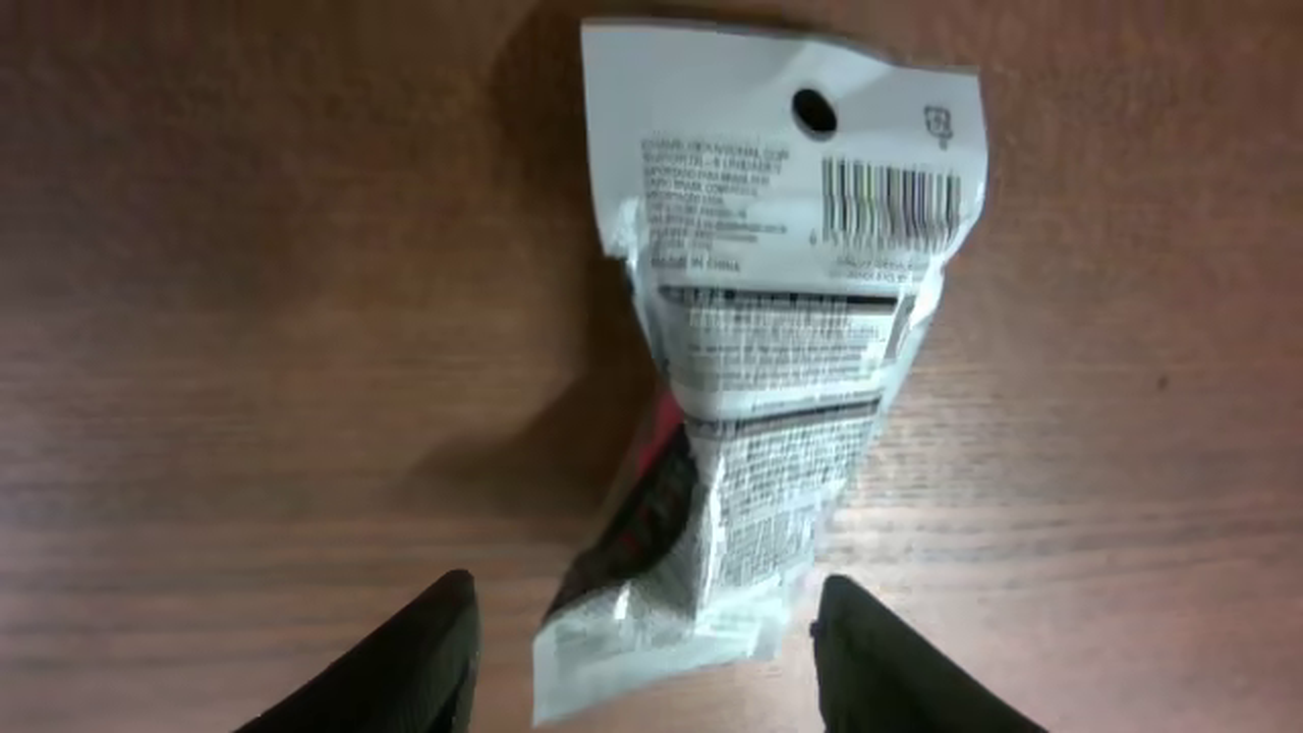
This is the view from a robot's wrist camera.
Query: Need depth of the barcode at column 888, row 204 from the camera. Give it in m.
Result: Its depth is about 0.106 meters.
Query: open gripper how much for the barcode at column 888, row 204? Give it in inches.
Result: The barcode at column 888, row 204: about 0.5 inches.
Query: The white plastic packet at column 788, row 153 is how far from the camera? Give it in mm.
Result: 103 millimeters.
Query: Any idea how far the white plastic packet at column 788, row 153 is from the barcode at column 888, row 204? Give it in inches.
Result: It comes to 0.7 inches.
